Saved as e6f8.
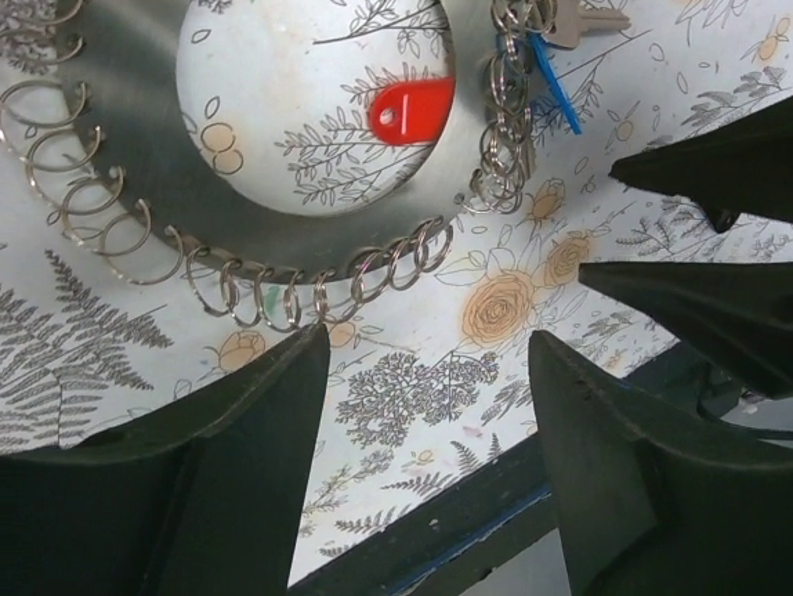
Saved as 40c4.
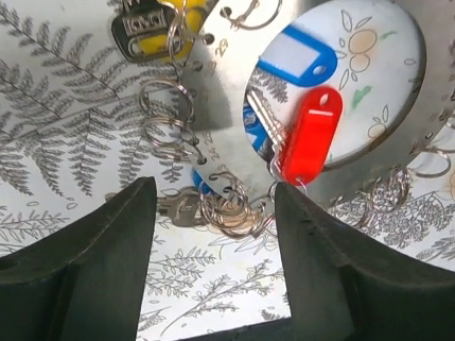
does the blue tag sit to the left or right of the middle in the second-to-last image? Right
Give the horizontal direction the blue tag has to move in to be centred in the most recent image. Left
